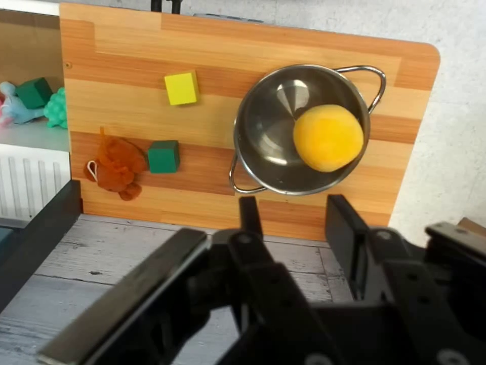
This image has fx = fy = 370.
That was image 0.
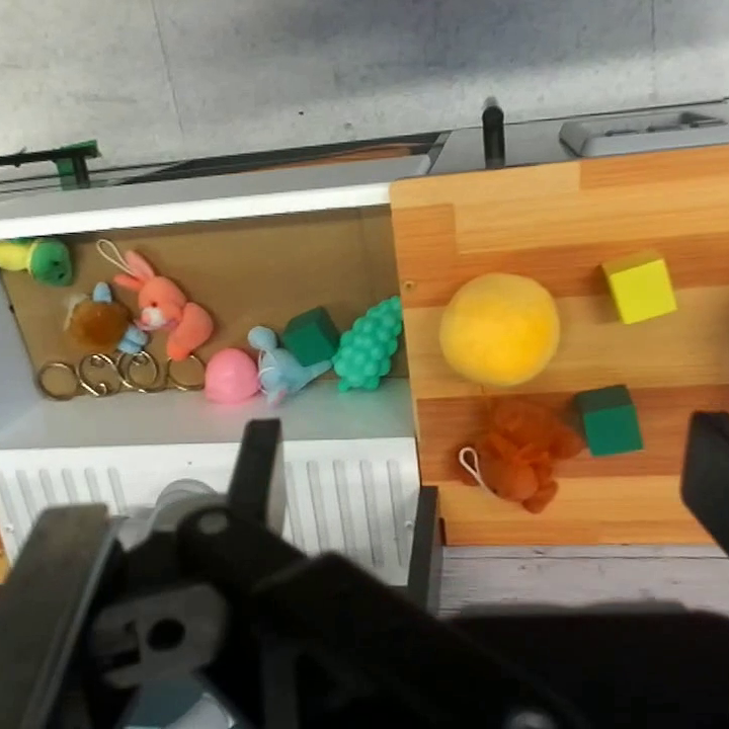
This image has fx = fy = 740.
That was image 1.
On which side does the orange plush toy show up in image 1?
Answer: Right.
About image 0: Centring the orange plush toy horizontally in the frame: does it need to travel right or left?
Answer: Right.
